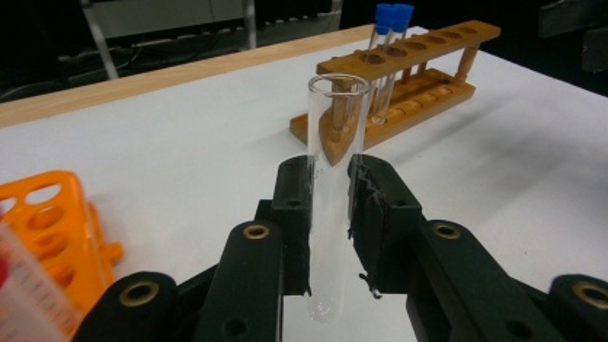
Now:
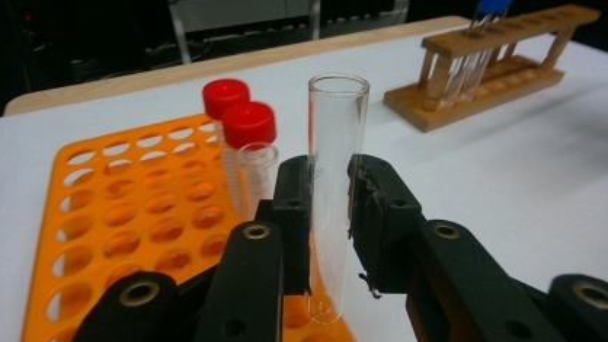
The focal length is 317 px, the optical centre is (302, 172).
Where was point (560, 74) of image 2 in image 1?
[472, 89]
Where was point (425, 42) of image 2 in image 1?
[320, 69]
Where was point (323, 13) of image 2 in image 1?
[259, 16]
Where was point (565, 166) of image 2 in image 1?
[475, 195]
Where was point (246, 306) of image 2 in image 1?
on the gripper
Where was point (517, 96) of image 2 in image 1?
[431, 115]
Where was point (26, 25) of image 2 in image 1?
out of view
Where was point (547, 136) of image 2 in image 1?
[459, 159]
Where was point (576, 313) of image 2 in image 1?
on the gripper
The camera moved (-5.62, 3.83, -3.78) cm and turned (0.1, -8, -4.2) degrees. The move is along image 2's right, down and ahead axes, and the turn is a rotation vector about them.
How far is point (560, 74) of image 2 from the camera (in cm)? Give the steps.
In image 1: (472, 89)
Lens distortion: small
Corrected for the turn = (472, 89) rotated by (-0.1, 8, 4.2) degrees = (540, 97)
Disparity in y = 97 - 74 = 23 px
Pixels from centre = 97 - 172 = -75 px
Depth = (focal length * move down - pixels from centre * move ahead) / disparity = (317 * 3.83 - (-75) * (-3.78)) / 23 = (1214.11 - 283.5) / 23 = 930.61 / 23 = 40.5 cm
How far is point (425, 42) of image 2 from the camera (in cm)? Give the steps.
In image 1: (320, 69)
Lens distortion: small
Corrected for the turn = (320, 69) rotated by (-0.1, 8, 4.2) degrees = (373, 71)
Disparity in x = 373 - 425 = -52 px
Pixels from centre = 373 - 302 = 71 px
Depth = (focal length * move right - pixels from centre * move ahead) / disparity = (317 * (-5.62) - 71 * (-3.78)) / (-52) = (-1781.54 - (-268.38)) / (-52) = -1513.16 / (-52) = 29.1 cm
